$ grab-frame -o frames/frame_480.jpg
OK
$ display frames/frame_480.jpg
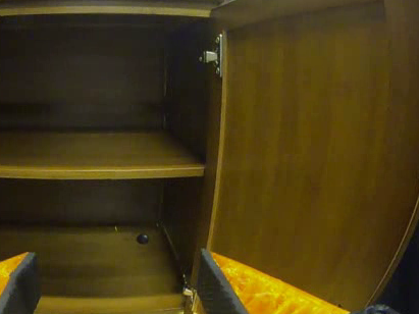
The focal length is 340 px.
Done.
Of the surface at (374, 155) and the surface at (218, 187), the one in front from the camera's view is the surface at (374, 155).
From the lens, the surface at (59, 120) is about 687 mm away.
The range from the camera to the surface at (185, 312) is 563 mm.
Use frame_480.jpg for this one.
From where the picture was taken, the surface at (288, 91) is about 279 mm away.
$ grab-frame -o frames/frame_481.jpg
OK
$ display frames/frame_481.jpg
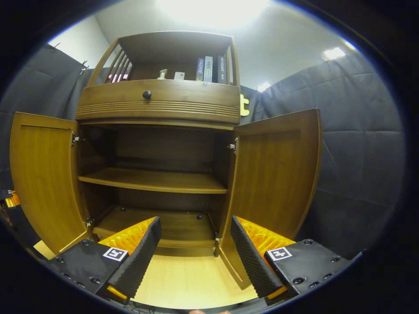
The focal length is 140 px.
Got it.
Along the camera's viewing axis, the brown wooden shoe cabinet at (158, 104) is 365 mm out.
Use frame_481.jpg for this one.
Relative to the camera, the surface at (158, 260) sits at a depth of 413 mm.
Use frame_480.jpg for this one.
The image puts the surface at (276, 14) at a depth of 267 mm.
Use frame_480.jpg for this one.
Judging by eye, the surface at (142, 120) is 758 mm from the camera.
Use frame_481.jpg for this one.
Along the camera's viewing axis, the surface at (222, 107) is 400 mm out.
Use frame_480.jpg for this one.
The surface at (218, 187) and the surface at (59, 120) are 458 mm apart.
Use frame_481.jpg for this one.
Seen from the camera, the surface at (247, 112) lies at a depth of 1186 mm.
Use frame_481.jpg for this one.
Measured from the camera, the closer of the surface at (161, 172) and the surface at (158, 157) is the surface at (161, 172).
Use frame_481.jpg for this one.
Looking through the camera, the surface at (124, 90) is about 339 mm away.
